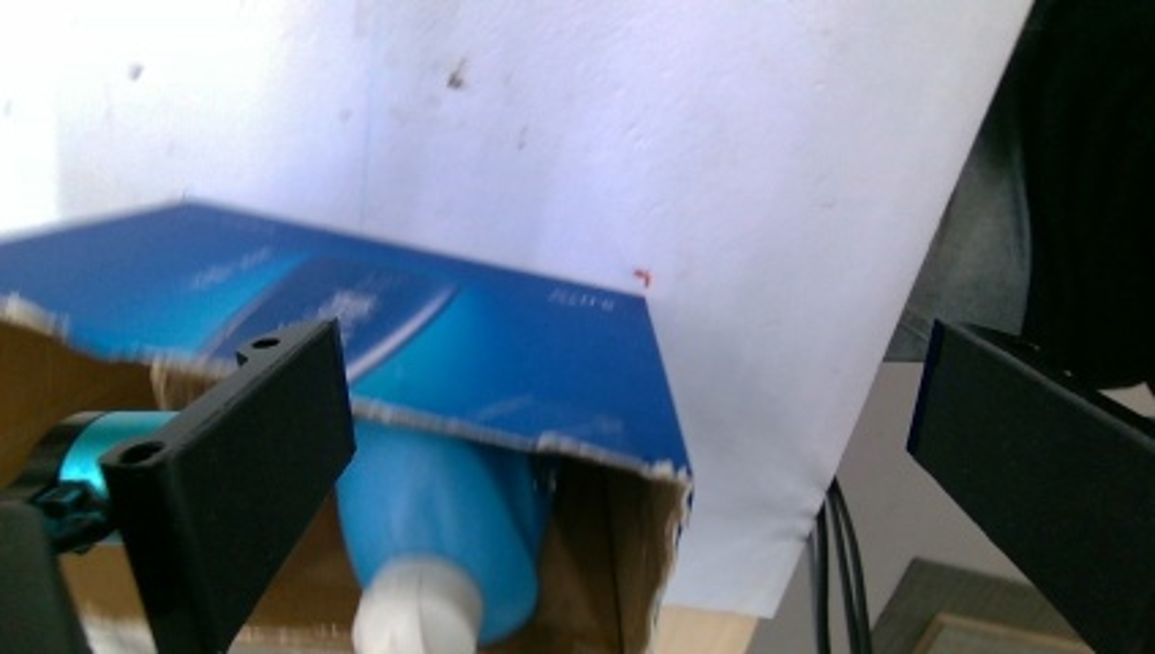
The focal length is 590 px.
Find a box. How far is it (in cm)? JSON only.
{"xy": [502, 358], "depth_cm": 21.3}
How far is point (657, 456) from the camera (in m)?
0.174
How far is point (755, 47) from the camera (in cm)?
27.8
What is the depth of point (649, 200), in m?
0.304
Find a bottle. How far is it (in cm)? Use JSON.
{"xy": [442, 497], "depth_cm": 17.7}
